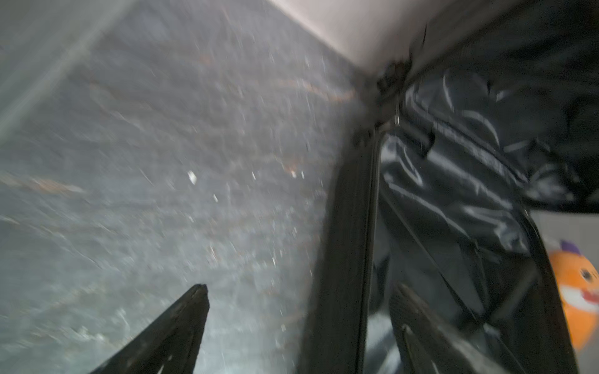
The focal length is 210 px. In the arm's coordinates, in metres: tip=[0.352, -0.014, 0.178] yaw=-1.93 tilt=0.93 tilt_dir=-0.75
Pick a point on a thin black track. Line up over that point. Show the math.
Thin black track: pixel (369, 226)
Going straight down, the gripper lands at: (233, 280)
Offset right in the picture ≈ 0.120 m
Offset up in the picture ≈ 0.050 m
Picture right, in the arm's axes = (cos(yaw), sin(yaw)) = (cos(-1.93), sin(-1.93)) = (-0.352, -0.936)
Picture up, in the arm's axes = (-sin(yaw), cos(yaw)) = (0.936, -0.352)
Move = offset right × picture right + offset up × picture up = 0.120 × (-0.352, -0.936) + 0.050 × (0.936, -0.352) = (0.005, -0.130) m
New position = tip + move = (0.352, -0.014) + (0.005, -0.130) = (0.357, -0.144) m
Length of the move = √(0.005² + (-0.130)²) = 0.130 m
Lined up before moving (within 0.02 m)? 0.130 ≥ 0.02, so no
